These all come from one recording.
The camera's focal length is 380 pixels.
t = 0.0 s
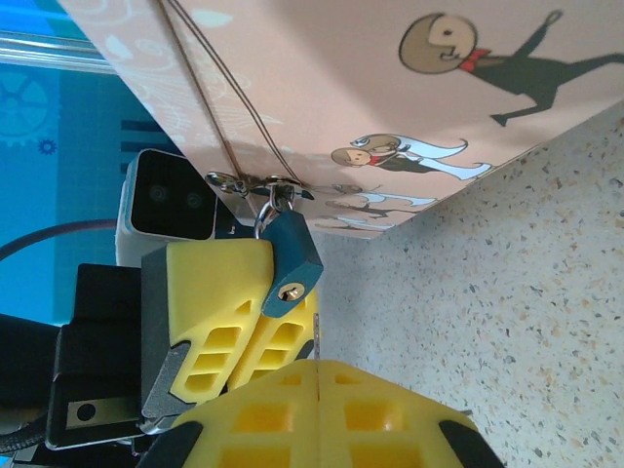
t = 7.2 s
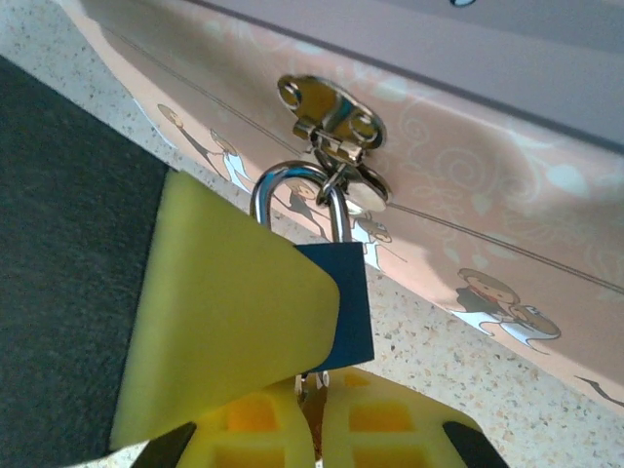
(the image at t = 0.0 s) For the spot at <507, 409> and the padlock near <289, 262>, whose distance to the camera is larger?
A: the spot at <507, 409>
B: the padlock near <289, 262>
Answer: A
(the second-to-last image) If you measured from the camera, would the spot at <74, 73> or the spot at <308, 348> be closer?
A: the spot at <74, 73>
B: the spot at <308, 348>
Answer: B
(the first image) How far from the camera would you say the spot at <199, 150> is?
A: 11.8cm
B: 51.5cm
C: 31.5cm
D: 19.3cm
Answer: A
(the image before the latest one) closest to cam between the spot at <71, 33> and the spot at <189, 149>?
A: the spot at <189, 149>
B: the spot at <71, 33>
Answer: A
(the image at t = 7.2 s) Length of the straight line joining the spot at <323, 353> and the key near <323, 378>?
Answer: 0.5cm
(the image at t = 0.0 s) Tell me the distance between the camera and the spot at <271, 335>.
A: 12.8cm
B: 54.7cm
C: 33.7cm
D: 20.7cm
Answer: A
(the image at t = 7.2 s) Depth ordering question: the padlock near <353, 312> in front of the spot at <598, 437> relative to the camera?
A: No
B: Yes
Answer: B
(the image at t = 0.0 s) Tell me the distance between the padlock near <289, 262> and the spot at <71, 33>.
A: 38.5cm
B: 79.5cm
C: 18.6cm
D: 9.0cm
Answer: B
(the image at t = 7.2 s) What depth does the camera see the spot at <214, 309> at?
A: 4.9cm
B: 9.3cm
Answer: A
